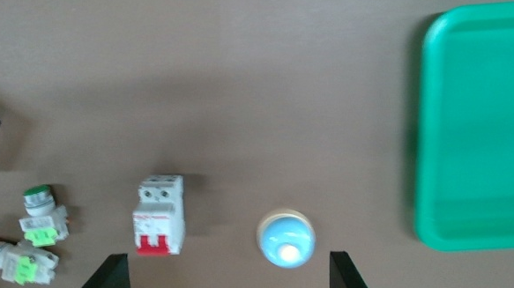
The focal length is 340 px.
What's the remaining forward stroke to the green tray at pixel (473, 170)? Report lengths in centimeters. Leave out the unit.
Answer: 22.4
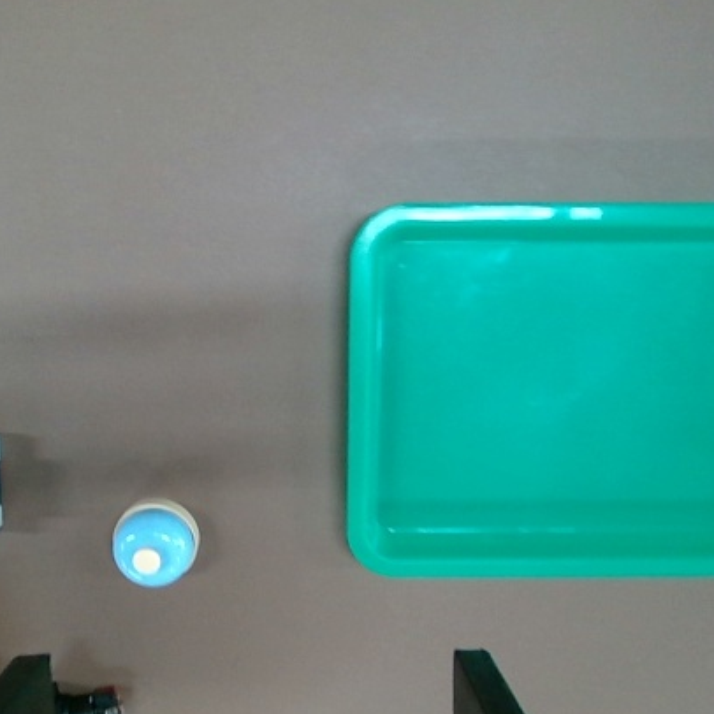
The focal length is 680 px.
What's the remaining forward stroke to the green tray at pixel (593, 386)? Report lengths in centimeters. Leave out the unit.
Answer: 33.6
